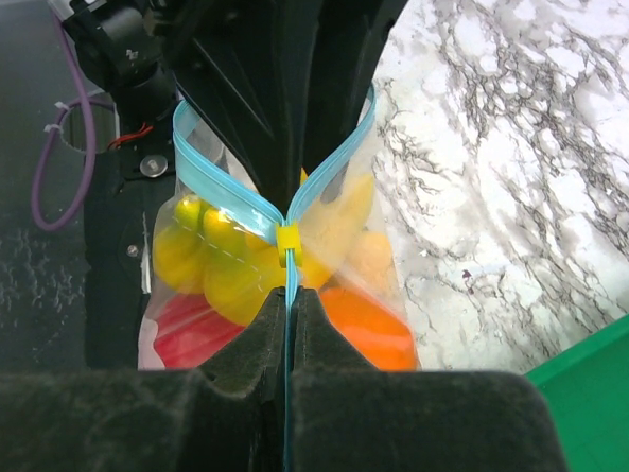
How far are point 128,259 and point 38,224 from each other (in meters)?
0.105

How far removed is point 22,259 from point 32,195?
0.074 meters

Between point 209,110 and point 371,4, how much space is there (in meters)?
0.077

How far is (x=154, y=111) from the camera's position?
1.545ft

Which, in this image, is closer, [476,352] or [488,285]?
[476,352]

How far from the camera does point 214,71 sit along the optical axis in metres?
0.173

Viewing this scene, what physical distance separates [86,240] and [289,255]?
365 millimetres

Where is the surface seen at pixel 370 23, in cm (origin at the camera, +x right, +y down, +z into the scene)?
(2.2, -8.2, 16.1)

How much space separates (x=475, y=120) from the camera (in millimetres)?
494

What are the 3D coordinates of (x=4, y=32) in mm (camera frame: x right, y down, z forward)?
(-421, -277, 564)

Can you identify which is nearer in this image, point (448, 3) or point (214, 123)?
point (214, 123)

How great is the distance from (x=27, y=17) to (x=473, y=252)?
666 mm

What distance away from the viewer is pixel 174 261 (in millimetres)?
173

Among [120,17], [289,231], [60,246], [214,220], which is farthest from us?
[60,246]

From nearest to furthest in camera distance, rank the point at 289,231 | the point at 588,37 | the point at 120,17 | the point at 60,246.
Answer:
the point at 289,231 < the point at 120,17 < the point at 60,246 < the point at 588,37

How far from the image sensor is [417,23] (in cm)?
57.2

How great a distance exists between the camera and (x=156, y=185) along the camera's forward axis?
453 millimetres

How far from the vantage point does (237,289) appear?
0.165 m

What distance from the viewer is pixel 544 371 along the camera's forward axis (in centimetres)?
30.6

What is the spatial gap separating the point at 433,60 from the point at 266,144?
1.472ft

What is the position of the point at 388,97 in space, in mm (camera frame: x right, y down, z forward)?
(91, -170, 511)

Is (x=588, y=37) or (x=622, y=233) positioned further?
(x=588, y=37)

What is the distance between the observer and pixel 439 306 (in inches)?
15.43
